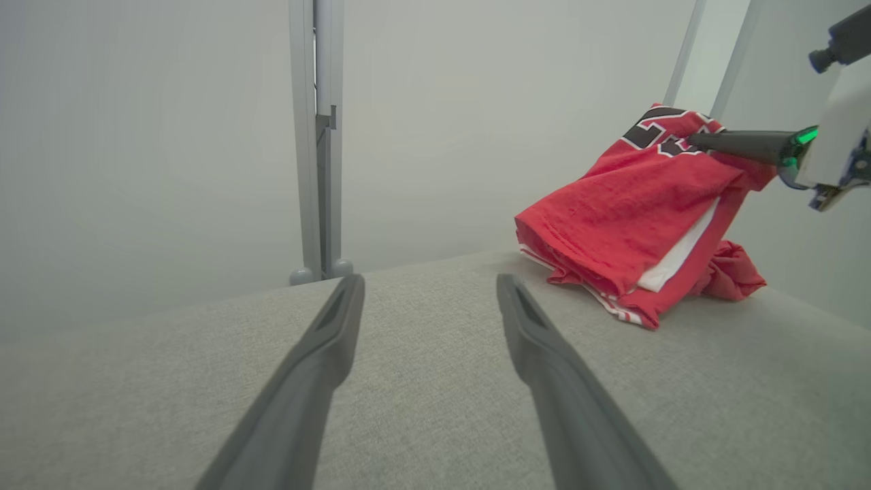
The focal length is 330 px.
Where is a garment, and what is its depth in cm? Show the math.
Position in the image: (626, 211)
Edges: (603, 154), (719, 297)
Size in the image = √((719 - 603)² + (297 - 154)²) = 184 px
Physical size ≈ 19.1 cm
Distance from the camera = focal length × physical size / size in the image = 330 × 19.1 / 184 = 34.3 cm
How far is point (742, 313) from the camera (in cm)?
33.9
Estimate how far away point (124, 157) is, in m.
0.37
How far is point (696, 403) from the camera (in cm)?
20.2
